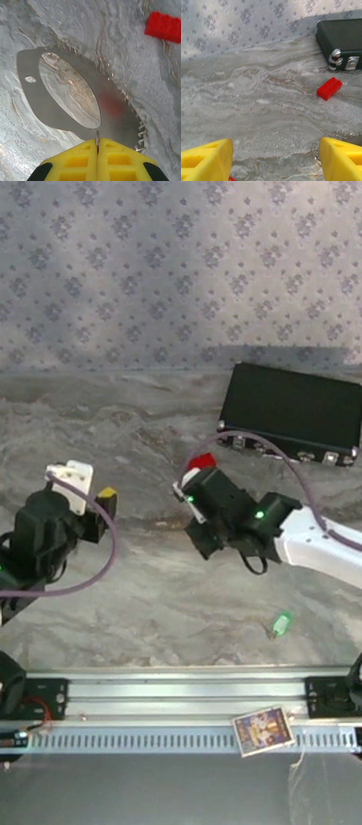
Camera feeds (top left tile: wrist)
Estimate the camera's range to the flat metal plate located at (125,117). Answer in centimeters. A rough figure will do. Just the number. 22
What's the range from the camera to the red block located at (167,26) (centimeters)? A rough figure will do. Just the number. 22
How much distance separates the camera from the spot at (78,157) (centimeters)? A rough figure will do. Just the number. 7
